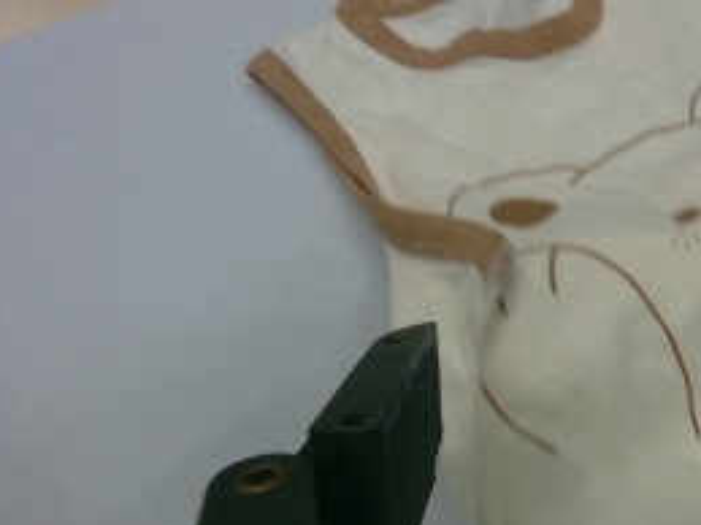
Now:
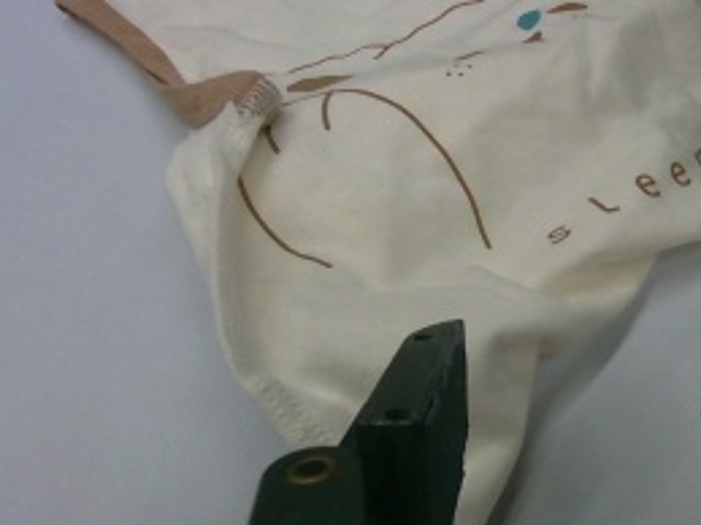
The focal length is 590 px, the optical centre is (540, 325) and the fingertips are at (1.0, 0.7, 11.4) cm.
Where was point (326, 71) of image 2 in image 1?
[520, 191]
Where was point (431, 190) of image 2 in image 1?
[650, 370]
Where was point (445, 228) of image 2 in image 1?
[660, 413]
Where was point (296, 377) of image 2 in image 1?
out of view
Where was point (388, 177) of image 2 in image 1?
[611, 354]
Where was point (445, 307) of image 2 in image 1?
[655, 503]
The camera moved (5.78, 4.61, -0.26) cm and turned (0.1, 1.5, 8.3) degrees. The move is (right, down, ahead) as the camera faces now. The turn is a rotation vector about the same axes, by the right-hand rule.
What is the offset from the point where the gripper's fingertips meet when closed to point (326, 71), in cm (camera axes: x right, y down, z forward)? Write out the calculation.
Same point in image 1: (520, 191)
Lens distortion: small
Without the rotation = (520, 191) rotated by (-0.1, -1.5, -8.3) degrees = (485, 197)
Parallax in x = 485 - 326 = 159 px
Pixels from centre = 485 - 540 = -55 px
Depth = (focal length × move right - pixels from centre × move ahead) / parallax = (590 × 5.78 - (-55) × (-0.26)) / 159 = (3410.2 - 14.3) / 159 = 3395.9 / 159 = 21.4 cm
Right of the camera ≈ -7.9 cm
Down from the camera ≈ -9.3 cm
Offset = (right, down, depth) - fingertips = (-7.9, -9.3, 21.4) - (1.0, 0.7, 11.4) = (-8.9, -10.0, 10.0) cm
Would the fingertips close on that exact spot? no
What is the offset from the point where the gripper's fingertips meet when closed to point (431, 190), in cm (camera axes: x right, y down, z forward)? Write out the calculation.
Same point in image 1: (650, 370)
Lens distortion: small
Without the rotation = (650, 370) rotated by (-0.1, -1.5, -8.3) degrees = (640, 356)
Parallax in x = 640 - 431 = 209 px
Pixels from centre = 640 - 540 = 100 px
Depth = (focal length × move right - pixels from centre × move ahead) / parallax = (590 × 5.78 - 100 × (-0.26)) / 209 = (3410.2 - (-26)) / 209 = 3436.2 / 209 = 16.4 cm
Right of the camera = (x - centre x) × depth / focal length = (431 - 540) × 16.4 / 590 = -3.0 cm
Down from the camera = (y - centre y) × depth / focal length = (190 - 325) × 16.4 / 590 = -3.8 cm
Offset = (right, down, depth) - fingertips = (-3.0, -3.8, 16.4) - (1.0, 0.7, 11.4) = (-4.0, -4.5, 5.0) cm
Would the fingertips close on that exact spot? no
